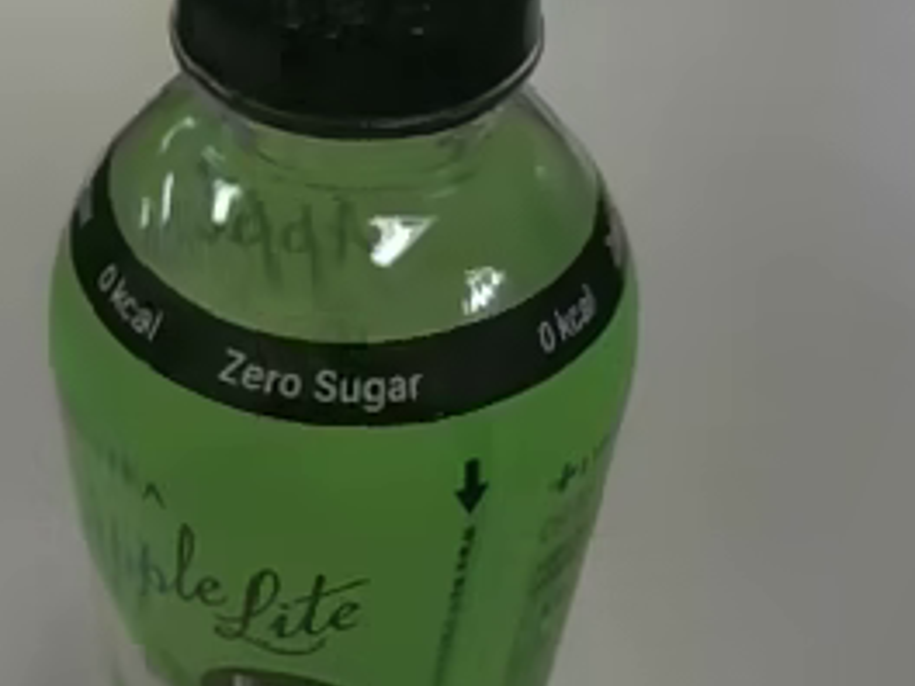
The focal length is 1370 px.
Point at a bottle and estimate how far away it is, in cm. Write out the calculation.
Position in the image: (351, 528)
Opposite edges: (52, 291), (616, 435)
Span in pixels = sqrt((616 - 52)**2 + (435 - 291)**2) = 582 px
Real span ~ 5.9 cm
Depth = focal length * real span / span in pixels = 1370 * 5.9 / 582 = 13.9 cm
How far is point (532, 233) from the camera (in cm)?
12.4
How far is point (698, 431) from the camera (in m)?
0.336
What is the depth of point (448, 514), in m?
0.129
